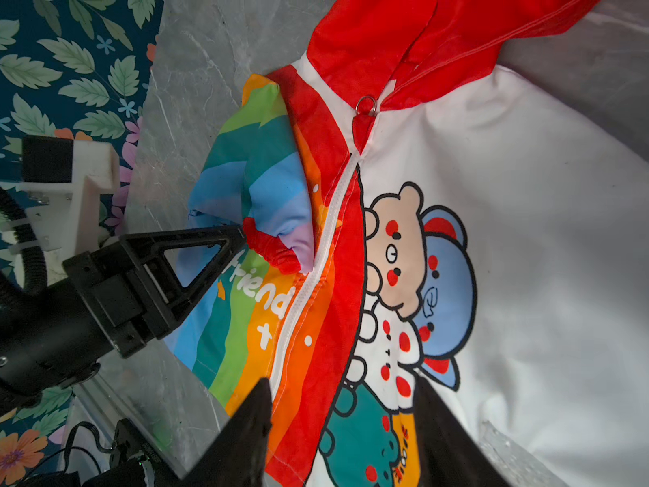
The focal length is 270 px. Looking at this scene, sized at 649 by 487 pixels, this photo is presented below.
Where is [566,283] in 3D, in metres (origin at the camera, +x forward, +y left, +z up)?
(0.162, -0.146, -0.022)

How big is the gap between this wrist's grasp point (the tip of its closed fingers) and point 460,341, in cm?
10.4

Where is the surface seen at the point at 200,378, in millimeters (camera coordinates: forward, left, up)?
(335, 150, -152)

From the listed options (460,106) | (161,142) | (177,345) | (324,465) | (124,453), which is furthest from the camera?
(161,142)

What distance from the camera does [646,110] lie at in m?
0.159

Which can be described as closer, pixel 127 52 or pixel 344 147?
pixel 344 147

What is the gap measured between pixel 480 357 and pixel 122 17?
766 mm

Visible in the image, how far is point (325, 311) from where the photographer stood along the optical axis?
0.840 feet

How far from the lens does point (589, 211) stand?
15.8 centimetres

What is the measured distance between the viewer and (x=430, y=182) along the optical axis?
199mm

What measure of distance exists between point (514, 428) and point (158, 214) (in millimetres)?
511

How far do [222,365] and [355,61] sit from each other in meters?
0.328

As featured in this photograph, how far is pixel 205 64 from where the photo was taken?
429mm

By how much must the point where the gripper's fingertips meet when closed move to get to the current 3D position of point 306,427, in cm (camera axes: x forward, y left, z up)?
(15.4, 1.8, -10.7)

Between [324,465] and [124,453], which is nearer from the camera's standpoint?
[324,465]

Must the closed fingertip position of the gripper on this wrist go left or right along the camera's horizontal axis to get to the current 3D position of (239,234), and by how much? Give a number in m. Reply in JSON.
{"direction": "left", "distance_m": 0.076}

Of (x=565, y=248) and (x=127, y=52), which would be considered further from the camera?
(x=127, y=52)

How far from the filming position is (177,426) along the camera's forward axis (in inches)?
14.61

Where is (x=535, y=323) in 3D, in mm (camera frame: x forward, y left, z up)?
(163, -127, -45)

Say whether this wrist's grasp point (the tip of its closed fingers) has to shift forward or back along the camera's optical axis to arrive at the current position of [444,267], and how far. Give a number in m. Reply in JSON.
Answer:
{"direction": "forward", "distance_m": 0.080}

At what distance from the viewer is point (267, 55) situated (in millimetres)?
351

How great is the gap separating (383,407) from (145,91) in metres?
0.704

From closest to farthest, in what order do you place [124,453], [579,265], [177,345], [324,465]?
[579,265]
[324,465]
[177,345]
[124,453]

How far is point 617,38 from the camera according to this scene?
16.9cm

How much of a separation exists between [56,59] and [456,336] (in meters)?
0.712

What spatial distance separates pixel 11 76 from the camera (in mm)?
437

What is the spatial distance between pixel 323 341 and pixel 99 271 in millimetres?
174
